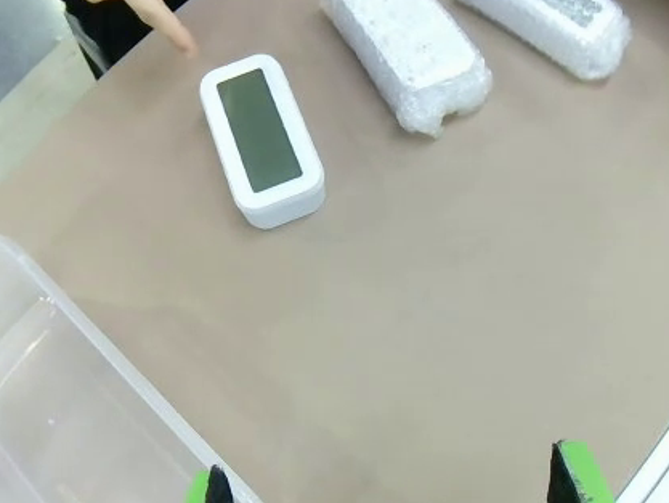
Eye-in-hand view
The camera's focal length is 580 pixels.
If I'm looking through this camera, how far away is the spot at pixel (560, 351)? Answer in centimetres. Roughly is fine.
~43 centimetres
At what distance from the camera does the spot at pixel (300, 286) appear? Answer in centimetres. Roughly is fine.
~46 centimetres
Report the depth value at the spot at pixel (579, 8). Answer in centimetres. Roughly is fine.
~47 centimetres
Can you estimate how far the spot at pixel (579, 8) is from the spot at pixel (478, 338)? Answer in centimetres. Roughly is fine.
~31 centimetres
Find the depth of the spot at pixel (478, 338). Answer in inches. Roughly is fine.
~17 inches
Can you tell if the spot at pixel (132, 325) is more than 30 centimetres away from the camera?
Yes
